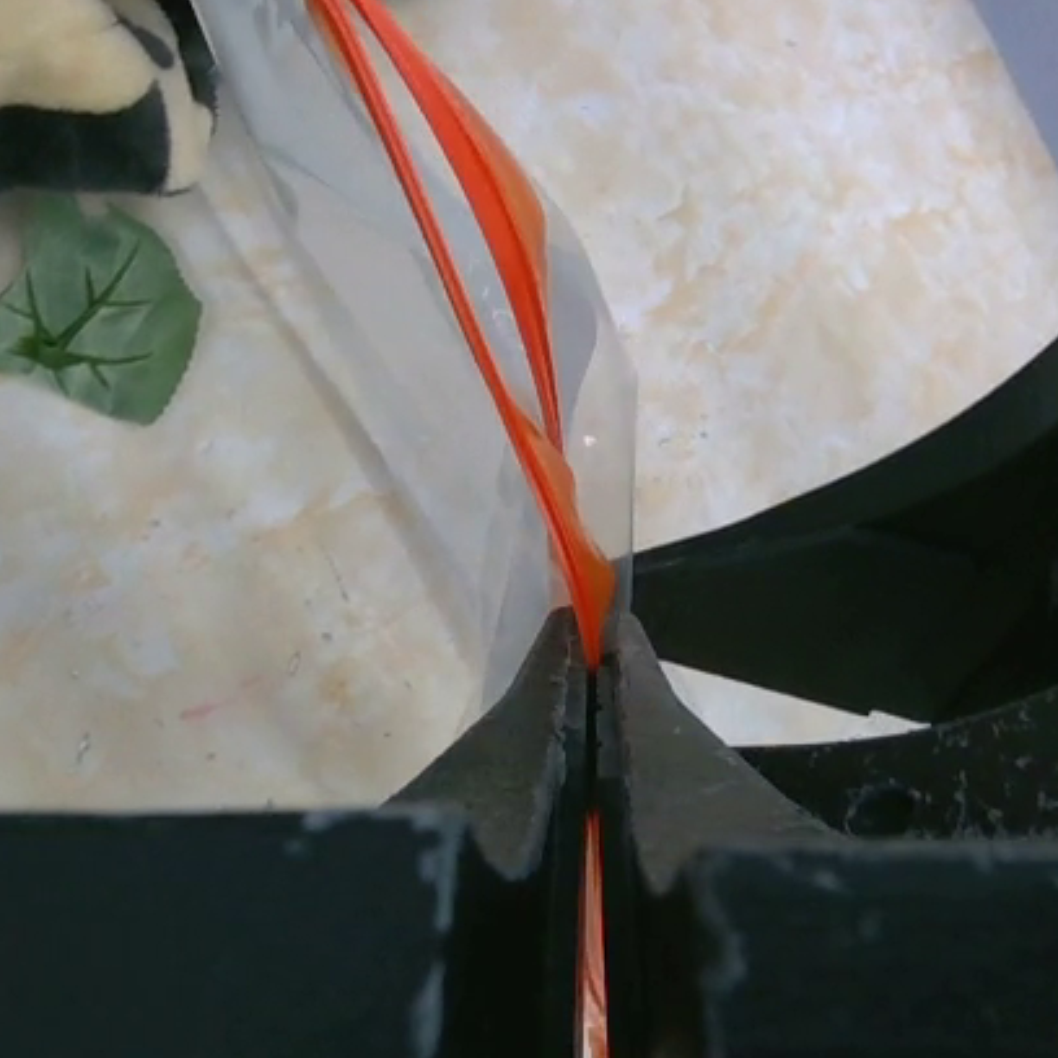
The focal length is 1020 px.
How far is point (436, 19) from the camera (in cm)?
38.5
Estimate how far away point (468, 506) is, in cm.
34.7
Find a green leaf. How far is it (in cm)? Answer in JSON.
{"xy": [97, 320], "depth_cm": 29.1}
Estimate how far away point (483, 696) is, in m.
0.334
